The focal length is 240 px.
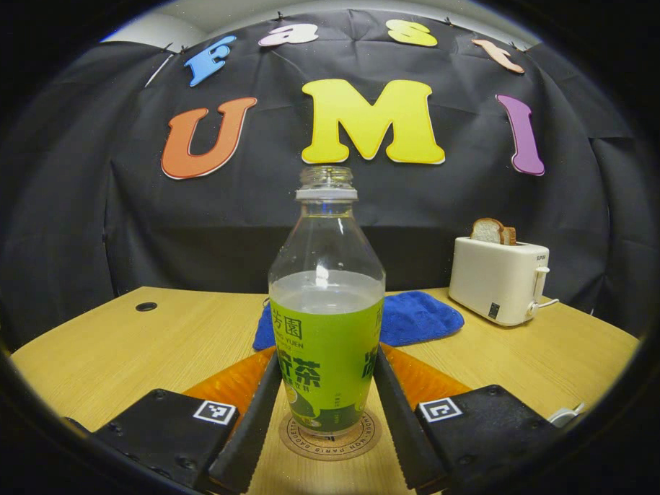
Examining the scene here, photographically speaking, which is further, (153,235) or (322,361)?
(153,235)

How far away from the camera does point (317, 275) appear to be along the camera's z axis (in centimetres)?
9.1

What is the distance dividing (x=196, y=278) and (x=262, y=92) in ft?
1.983

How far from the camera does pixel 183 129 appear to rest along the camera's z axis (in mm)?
487

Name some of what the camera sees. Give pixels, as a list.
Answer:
- water bottle [327, 309]

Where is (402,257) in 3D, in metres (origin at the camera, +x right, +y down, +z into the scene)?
(0.158, 0.025, 0.482)

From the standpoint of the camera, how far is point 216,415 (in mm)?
52

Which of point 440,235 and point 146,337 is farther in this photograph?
point 440,235

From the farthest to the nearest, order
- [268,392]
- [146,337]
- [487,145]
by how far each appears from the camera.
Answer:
1. [487,145]
2. [146,337]
3. [268,392]

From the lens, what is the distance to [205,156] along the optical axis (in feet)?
1.592

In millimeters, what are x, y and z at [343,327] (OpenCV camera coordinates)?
(6, 36, 87)

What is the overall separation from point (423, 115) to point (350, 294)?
1.903 feet

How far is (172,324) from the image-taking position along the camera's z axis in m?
0.309

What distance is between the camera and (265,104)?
0.480 metres

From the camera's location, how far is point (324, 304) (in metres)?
0.087

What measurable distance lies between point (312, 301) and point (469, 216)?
51.9cm

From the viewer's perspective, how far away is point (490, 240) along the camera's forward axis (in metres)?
0.366

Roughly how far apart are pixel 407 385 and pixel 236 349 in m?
0.255
